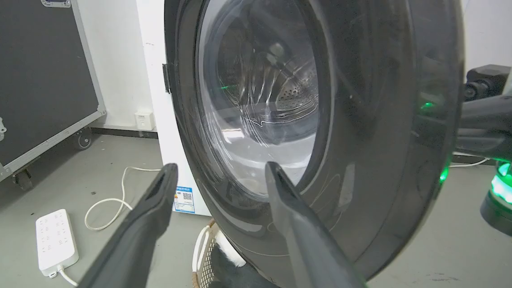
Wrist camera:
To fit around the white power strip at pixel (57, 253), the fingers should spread 10.6 centimeters.
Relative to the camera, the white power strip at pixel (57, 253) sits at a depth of 61.7 centimeters.
